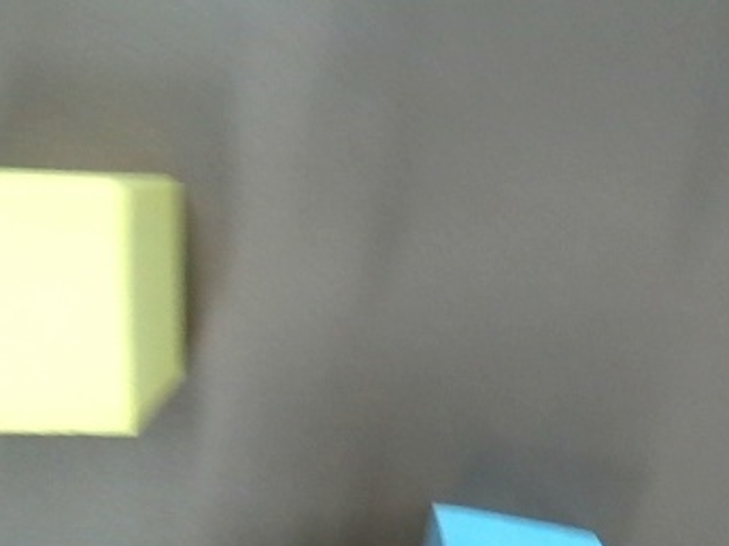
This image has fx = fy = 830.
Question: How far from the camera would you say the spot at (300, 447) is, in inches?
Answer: 10.7 in

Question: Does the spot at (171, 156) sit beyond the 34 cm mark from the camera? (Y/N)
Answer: N

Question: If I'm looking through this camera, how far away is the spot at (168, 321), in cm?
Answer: 24.8 cm

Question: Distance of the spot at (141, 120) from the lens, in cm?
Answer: 26.1 cm

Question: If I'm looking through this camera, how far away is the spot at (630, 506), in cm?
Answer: 27.7 cm

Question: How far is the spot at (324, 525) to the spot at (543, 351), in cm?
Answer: 9.4 cm

